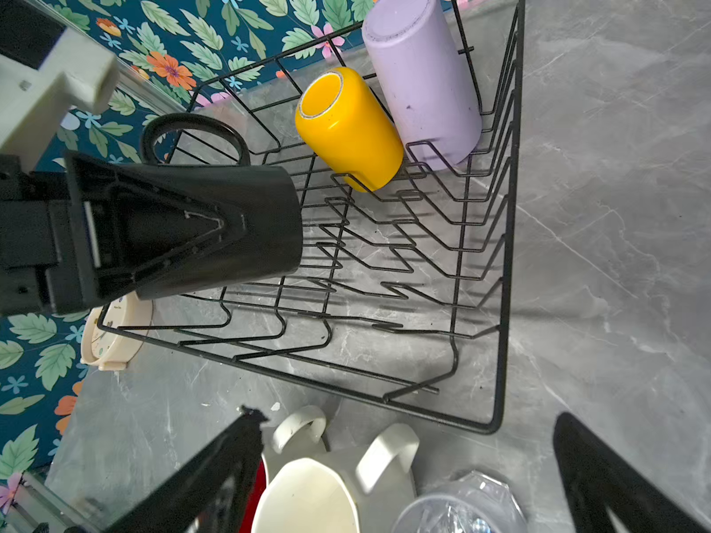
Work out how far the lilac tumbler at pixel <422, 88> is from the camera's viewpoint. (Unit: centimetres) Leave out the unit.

23.1

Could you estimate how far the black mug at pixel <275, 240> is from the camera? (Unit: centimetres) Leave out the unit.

21.6

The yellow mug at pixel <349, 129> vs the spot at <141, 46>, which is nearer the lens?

yellow mug at pixel <349, 129>

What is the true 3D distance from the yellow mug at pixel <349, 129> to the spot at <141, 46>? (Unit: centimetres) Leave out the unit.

63.9

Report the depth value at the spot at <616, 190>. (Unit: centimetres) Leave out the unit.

22.9

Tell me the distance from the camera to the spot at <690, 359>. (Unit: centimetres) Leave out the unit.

17.7

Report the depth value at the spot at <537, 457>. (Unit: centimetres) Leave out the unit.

21.5

